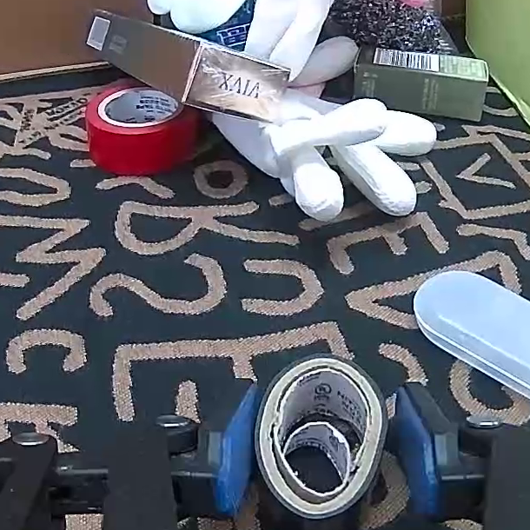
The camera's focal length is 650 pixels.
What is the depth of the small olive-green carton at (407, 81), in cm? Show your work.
Physical size ~ 6.0 cm
Edge pixels: (354, 76), (485, 89)
Apparent size = sqrt((485 - 354)**2 + (89 - 76)**2) = 132 px
Distance = focal length * physical size / apparent size = 650 * 6.0 / 132 = 29.5 cm
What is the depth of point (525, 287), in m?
0.208
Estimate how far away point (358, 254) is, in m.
0.215
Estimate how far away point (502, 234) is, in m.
0.229
